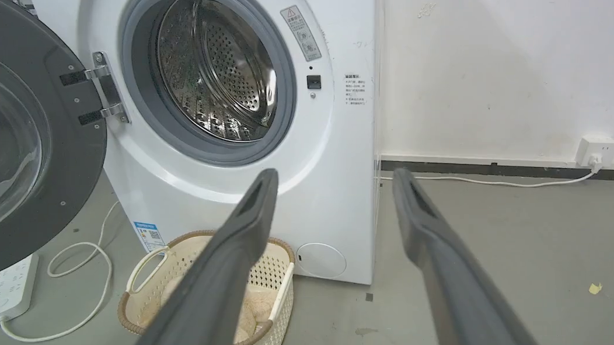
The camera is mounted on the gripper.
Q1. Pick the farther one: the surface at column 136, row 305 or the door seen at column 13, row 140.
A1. surface at column 136, row 305

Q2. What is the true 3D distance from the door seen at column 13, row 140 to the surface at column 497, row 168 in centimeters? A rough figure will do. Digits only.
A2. 124

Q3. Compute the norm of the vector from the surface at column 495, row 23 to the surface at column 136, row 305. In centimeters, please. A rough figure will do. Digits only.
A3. 109

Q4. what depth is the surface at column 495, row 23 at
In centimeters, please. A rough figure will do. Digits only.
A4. 75

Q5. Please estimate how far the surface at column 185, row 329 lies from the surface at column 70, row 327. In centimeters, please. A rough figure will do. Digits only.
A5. 86

